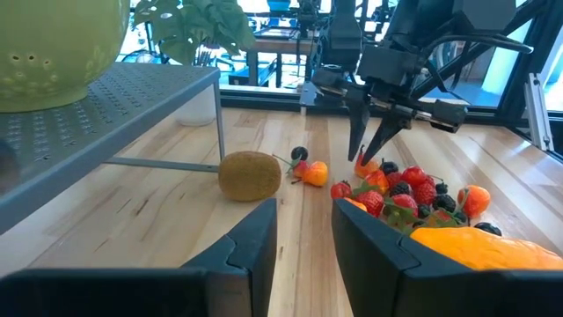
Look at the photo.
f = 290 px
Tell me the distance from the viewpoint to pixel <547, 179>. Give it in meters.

0.39 m

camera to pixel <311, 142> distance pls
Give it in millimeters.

480 mm

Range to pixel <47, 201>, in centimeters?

12 cm

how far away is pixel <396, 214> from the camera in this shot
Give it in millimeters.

291 mm

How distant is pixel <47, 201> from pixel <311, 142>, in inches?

15 in

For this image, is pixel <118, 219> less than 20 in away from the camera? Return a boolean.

True

